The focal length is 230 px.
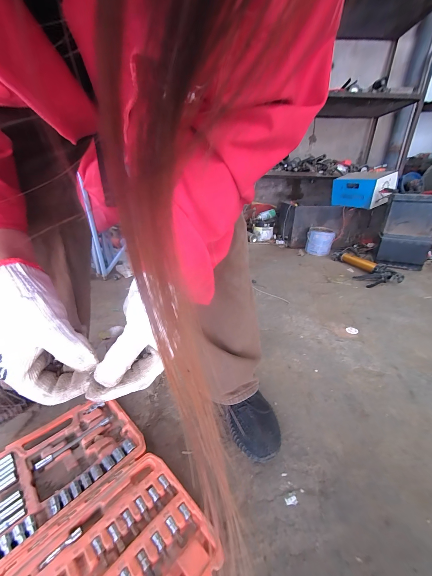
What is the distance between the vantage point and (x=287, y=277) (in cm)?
123.5

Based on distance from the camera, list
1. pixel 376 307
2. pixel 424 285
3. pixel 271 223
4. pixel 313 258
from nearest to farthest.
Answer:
pixel 376 307
pixel 424 285
pixel 313 258
pixel 271 223

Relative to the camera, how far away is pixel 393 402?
548 millimetres

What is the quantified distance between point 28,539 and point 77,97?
1.789 feet

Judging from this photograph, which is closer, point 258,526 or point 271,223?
point 258,526

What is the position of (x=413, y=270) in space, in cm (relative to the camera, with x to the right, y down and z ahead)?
(101.9, -9.1, 120.6)

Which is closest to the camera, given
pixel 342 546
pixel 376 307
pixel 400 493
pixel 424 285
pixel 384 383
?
pixel 342 546

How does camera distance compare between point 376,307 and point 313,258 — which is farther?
point 313,258

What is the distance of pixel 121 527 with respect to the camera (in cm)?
34.2

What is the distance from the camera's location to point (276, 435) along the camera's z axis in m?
0.45

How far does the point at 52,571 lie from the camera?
29.9cm

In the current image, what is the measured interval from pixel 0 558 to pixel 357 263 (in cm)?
153.6

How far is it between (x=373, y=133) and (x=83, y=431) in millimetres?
2242

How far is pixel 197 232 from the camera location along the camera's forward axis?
263mm

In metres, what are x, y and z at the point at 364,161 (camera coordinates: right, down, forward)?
(0.975, -0.827, 1.530)

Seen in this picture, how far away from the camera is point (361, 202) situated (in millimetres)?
1373

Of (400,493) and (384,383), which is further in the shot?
(384,383)

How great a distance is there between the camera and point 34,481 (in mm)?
395

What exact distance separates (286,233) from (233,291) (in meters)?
1.34

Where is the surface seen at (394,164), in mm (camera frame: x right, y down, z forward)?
(1190, -825, 1559)

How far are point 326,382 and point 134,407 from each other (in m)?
0.48

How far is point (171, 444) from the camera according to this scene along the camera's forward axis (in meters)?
0.48

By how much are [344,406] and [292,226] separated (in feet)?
4.05
